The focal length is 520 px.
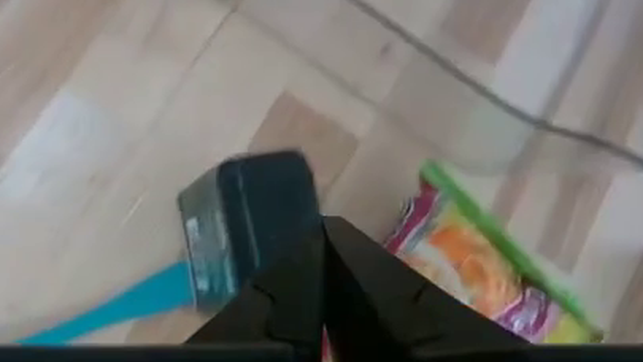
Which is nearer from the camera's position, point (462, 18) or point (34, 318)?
point (34, 318)

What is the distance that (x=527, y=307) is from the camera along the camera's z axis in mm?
237

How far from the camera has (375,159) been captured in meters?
0.263

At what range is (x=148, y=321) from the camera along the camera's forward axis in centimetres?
22.6

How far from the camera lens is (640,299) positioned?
29.3cm

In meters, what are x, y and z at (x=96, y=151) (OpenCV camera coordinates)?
(-0.104, -0.013, 0.228)

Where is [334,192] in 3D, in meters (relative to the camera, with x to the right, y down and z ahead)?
(0.006, 0.006, 0.255)

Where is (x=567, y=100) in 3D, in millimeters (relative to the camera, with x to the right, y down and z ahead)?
(137, -45, 296)

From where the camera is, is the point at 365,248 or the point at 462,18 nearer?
the point at 365,248

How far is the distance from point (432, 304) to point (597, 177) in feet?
0.865

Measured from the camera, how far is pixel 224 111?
0.805 feet

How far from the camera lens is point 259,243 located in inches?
6.29

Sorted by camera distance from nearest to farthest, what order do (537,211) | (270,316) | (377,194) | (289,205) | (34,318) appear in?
(270,316)
(289,205)
(34,318)
(377,194)
(537,211)

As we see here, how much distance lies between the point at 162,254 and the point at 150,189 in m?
0.030

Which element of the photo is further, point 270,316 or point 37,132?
point 37,132

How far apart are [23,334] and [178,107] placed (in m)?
0.120

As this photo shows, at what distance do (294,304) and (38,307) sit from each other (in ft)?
0.632

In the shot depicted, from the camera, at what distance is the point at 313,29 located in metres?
0.262

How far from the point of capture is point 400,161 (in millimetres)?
266

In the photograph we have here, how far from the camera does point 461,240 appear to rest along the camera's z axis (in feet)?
0.773

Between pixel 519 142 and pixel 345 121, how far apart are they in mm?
98

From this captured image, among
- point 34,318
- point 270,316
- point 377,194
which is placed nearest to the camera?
point 270,316
